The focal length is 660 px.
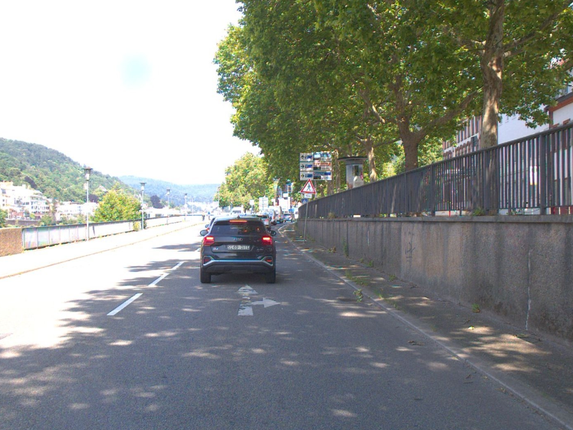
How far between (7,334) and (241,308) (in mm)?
3745

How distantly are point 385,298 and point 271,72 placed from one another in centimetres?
1719

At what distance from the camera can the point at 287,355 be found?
23.8 feet

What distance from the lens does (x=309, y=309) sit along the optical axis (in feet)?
36.0

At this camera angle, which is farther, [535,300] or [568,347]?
[535,300]

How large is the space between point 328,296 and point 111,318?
15.2 feet

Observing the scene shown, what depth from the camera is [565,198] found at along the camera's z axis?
804 cm

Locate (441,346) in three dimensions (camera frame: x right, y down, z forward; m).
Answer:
(1.82, 1.46, 7.84)

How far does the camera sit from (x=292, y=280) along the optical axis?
1587 centimetres

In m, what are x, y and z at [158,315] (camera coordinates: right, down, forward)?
(-1.98, 1.48, 10.20)

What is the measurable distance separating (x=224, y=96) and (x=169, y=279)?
89.5 feet

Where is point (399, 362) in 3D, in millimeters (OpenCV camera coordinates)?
(1174, 1465, 6982)

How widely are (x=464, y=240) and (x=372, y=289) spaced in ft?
8.65

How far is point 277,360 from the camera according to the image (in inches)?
272

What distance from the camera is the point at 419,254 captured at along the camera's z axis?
14.0 metres

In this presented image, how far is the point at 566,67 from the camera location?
2909cm

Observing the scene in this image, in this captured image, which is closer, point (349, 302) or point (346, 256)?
point (349, 302)

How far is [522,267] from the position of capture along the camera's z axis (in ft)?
29.0

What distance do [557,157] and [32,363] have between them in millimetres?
6510

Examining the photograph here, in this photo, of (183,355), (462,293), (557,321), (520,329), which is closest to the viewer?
(183,355)

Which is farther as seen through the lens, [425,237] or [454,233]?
[425,237]

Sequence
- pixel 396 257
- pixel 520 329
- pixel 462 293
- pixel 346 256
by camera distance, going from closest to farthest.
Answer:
pixel 520 329
pixel 462 293
pixel 396 257
pixel 346 256

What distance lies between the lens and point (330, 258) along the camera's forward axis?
2223cm
